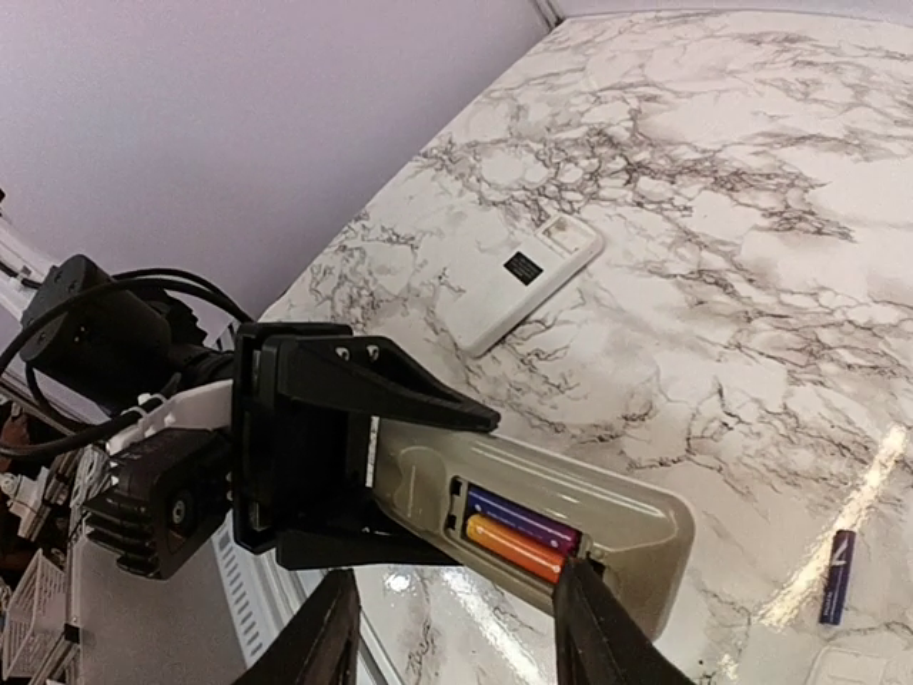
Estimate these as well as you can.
Suppose the lens is sharp at the distance of the purple battery at 539,528. Is the white remote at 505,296 blurry from being in front of the focus or behind the focus? Answer: behind the focus
Would a student be correct in claiming the camera is closer to the white remote than to the purple battery at 539,528? Answer: no
